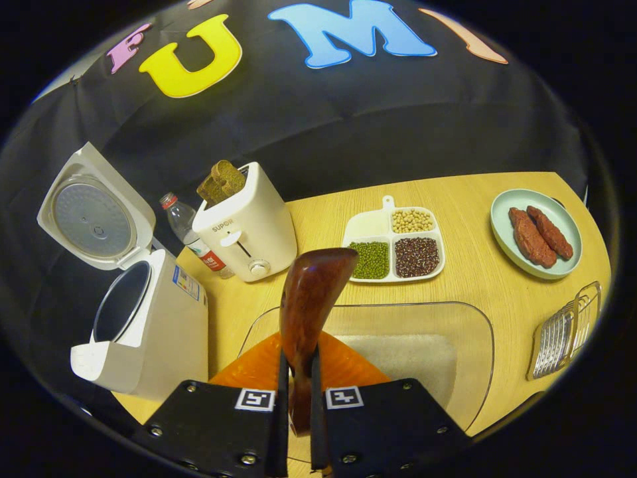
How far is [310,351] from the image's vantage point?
95 mm

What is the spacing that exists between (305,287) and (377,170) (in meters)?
0.508

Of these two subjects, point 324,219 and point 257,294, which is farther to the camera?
point 324,219

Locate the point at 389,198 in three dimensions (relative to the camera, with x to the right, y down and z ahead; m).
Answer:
(0.138, -0.089, 0.389)

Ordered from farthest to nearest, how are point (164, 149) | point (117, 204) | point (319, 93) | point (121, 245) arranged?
point (164, 149)
point (319, 93)
point (121, 245)
point (117, 204)

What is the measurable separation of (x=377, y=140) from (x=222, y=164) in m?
0.358

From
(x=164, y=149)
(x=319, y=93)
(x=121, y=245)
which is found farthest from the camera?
(x=164, y=149)

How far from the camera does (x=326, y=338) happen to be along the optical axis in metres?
0.121

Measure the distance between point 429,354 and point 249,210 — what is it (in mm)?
298

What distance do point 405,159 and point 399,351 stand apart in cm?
47.5

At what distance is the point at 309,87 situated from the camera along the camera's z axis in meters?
0.373

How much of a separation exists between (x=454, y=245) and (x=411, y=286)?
102mm

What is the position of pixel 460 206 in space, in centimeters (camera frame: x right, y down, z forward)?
(26.3, -6.9, 32.4)

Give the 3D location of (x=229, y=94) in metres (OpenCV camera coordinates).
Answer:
(-0.206, -0.409, 0.374)

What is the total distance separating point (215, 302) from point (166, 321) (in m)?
0.166

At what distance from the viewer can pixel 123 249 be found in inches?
9.83

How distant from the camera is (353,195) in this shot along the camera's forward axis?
46.4cm

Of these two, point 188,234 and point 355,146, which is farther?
point 355,146

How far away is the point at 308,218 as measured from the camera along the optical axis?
465 mm

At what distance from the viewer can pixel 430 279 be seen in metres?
0.259

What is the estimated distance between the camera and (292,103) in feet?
1.326

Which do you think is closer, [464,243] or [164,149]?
[464,243]

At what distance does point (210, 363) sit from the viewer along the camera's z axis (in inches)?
10.20
